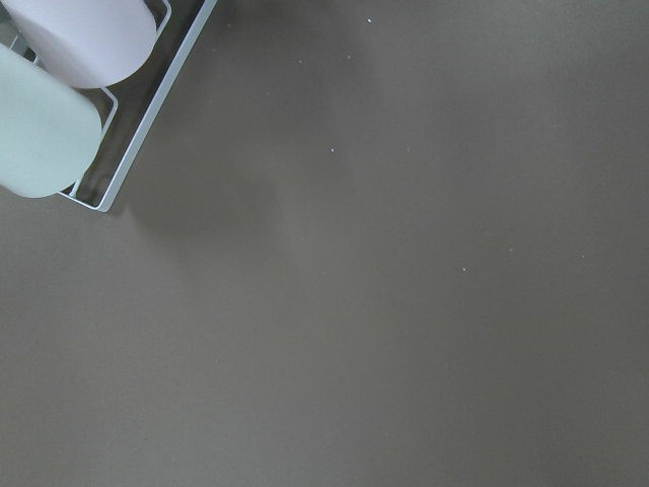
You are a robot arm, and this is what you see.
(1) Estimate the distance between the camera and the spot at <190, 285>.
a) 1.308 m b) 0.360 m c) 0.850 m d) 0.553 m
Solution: b)
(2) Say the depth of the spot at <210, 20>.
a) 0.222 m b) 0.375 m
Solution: b)
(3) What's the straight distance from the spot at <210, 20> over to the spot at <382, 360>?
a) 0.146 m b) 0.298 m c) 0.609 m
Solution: b)
